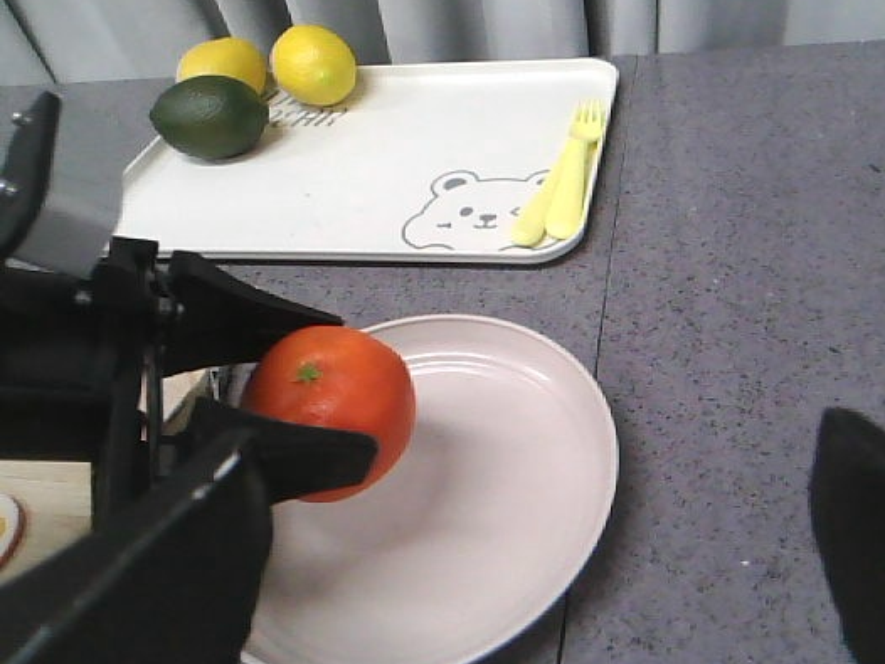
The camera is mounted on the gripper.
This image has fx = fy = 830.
pointing at the plate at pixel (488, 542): required horizontal and vertical move Answer: 24 mm left; 177 mm down
Please report the distance between the fingertips and the orange. Answer: approx. 217 mm
What advance is still needed to bring the fingertips level with the plate? Answer: approx. 202 mm
